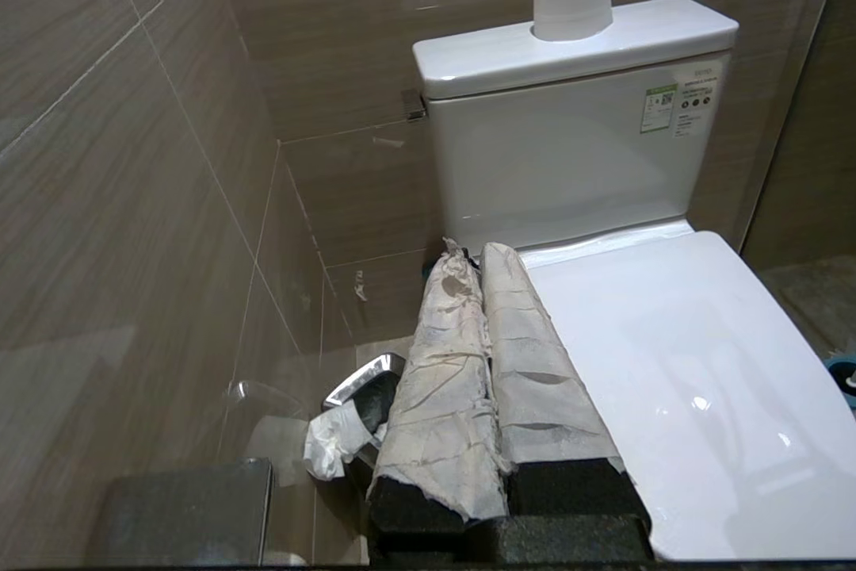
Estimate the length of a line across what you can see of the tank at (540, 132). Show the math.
Physical span ≈ 40.5 cm
Endpoints: (435, 151), (718, 100)
Span in pixels = √((718 - 435)² + (151 - 100)²) = 288 px
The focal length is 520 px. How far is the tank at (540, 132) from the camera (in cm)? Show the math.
Depth = focal length · physical span / span in pixels = 520 · 40.5 / 288 = 73.1 cm
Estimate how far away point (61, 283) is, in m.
0.317
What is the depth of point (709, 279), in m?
0.723
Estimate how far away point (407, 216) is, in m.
1.097
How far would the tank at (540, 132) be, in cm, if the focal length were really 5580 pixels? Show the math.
Depth = focal length · physical span / span in pixels = 5580 · 40.5 / 288 = 784.7 cm
